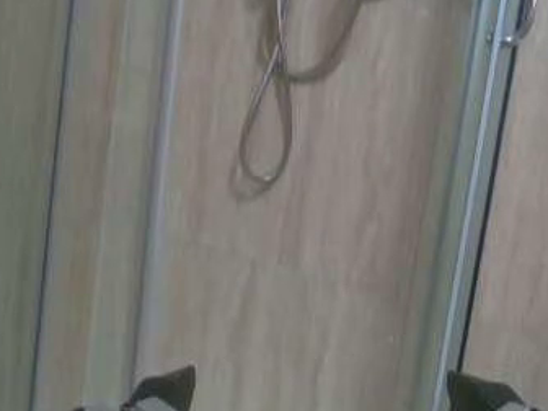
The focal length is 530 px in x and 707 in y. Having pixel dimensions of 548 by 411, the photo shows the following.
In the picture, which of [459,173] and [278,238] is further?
[278,238]

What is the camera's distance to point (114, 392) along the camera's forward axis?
4.686ft

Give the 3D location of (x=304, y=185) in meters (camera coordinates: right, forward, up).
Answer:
(0.080, 1.318, 0.039)

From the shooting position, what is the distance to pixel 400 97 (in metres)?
1.269

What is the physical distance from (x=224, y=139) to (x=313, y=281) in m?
0.347

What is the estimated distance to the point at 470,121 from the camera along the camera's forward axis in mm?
880

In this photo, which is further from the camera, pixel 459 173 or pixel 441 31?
pixel 441 31

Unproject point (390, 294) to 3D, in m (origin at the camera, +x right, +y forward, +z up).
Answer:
(0.289, 1.290, -0.161)

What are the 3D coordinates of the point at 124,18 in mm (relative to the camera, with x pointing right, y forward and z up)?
(-371, 1365, 355)

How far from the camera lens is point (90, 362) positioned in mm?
1441

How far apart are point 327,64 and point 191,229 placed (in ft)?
1.509

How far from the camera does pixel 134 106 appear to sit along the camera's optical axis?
1.381m

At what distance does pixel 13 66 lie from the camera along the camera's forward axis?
969 mm

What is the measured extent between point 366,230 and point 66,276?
722mm

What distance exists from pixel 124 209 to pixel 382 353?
71.0cm

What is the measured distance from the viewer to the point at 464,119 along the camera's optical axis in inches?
36.07

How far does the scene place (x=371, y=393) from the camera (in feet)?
4.292

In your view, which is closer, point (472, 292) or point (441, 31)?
point (472, 292)

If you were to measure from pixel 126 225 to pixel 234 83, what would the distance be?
0.393m

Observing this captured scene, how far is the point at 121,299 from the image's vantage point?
4.647 ft

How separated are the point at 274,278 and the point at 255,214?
0.424ft
